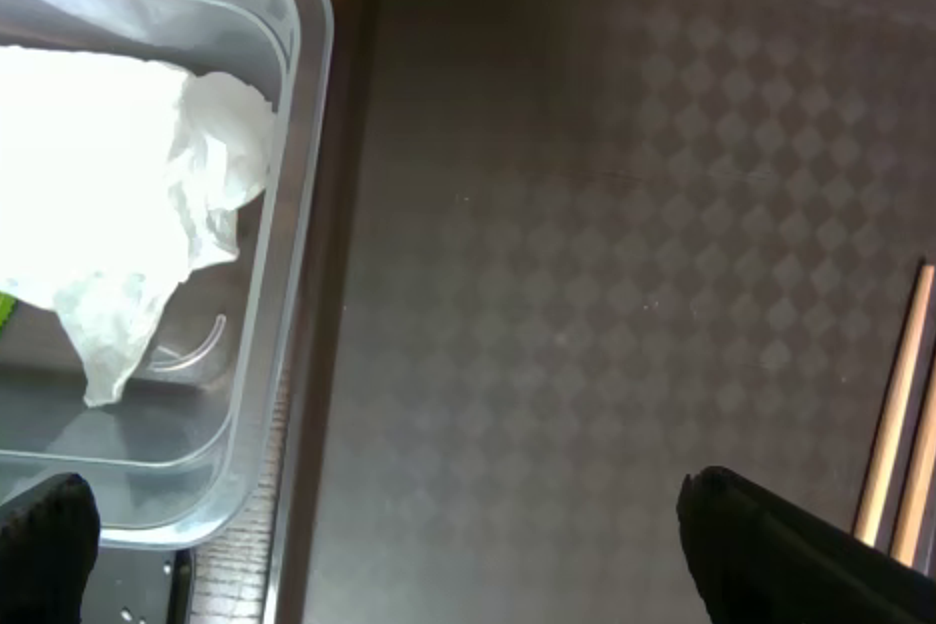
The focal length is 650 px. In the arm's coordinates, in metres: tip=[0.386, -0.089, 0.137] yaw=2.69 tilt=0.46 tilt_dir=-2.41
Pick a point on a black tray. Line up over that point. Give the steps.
Black tray: at (673, 135)
Going straight down, the gripper lands at: (316, 355)
Error right in the image ≈ 0.137 m
Error up in the image ≈ 0.084 m
Image right, in the arm's axes = (cos(yaw), sin(yaw)) = (cos(2.69), sin(2.69)) = (-0.900, 0.436)
Image up, in the arm's axes = (-sin(yaw), cos(yaw)) = (-0.436, -0.900)
Move = error right × image right + error up × image up = 0.137 × (-0.900, 0.436) + 0.084 × (-0.436, -0.900) = (-0.160, -0.016) m
Goal = tip + move = (0.386, -0.089) + (-0.160, -0.016) = (0.226, -0.105) m
Length of the move = √((-0.160)² + (-0.016)²) = 0.161 m
Already lined up (within 0.02 m)? 0.161 ≥ 0.02, so no
